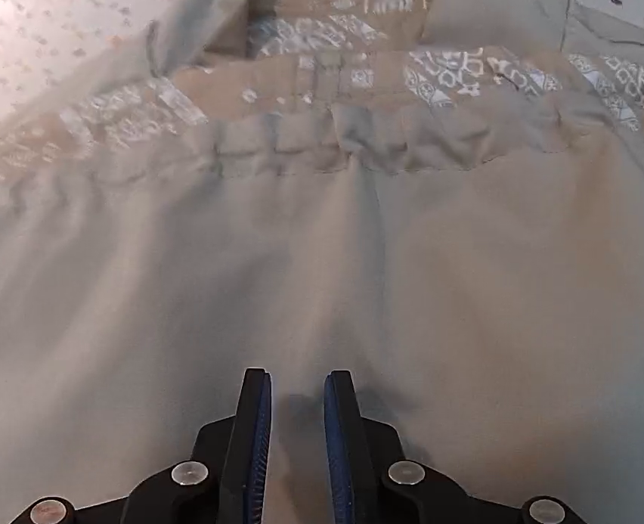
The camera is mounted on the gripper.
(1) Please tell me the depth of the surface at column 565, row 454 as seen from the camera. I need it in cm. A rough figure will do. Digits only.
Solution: 12
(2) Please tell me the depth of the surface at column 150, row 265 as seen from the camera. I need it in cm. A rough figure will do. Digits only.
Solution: 17
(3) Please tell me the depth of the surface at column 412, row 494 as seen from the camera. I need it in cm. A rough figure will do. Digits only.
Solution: 8
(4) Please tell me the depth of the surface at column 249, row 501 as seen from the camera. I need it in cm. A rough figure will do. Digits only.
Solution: 8
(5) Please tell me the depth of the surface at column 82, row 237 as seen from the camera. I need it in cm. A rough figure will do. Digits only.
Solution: 18
